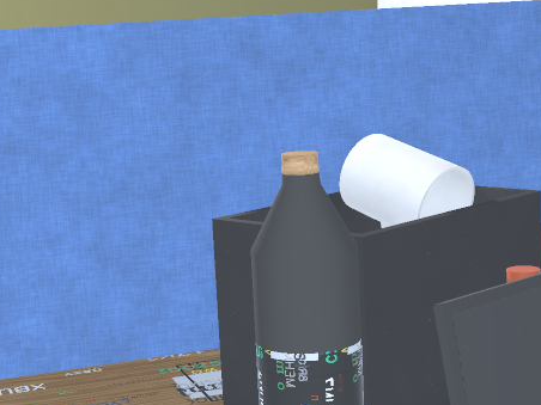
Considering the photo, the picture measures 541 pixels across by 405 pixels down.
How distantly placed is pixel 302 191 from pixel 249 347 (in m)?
0.301

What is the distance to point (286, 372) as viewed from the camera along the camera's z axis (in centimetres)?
95.4

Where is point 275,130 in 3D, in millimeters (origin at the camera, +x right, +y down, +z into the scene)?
(7, -95, 1573)

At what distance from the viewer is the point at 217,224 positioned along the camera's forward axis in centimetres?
121.3

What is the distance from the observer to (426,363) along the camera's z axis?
1.163 meters

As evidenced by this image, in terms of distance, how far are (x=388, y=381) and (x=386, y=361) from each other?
21 mm

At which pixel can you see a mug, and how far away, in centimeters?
(401,182), 122.5 centimeters

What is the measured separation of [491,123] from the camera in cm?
167.9

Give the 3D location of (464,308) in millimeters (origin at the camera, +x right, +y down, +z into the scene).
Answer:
(141, 78, 867)

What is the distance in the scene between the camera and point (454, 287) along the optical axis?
3.893 feet

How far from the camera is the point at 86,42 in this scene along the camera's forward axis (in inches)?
58.05

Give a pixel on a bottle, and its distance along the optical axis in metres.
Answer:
[308,327], 0.944 metres

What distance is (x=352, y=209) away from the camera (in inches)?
53.43

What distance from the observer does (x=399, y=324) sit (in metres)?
1.127
